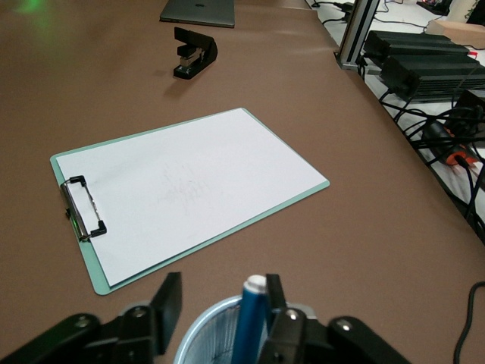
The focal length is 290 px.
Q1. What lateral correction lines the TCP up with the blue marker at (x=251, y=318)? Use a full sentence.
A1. I need to move sideways to line up with the blue marker at (x=251, y=318), and the move is 0.015 metres right.

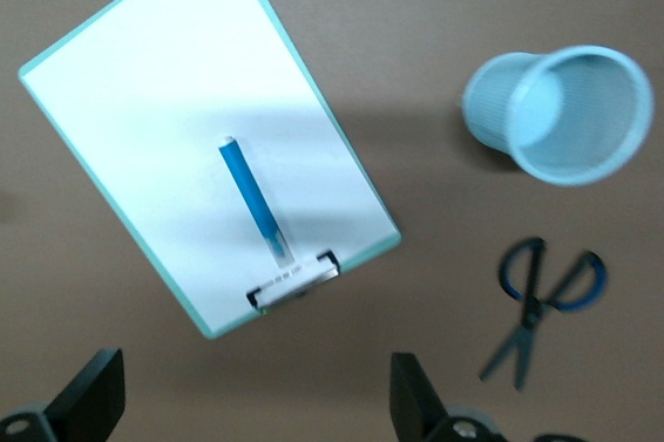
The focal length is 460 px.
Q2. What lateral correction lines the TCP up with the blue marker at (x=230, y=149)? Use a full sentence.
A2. I need to move sideways to line up with the blue marker at (x=230, y=149), and the move is 0.040 metres left.

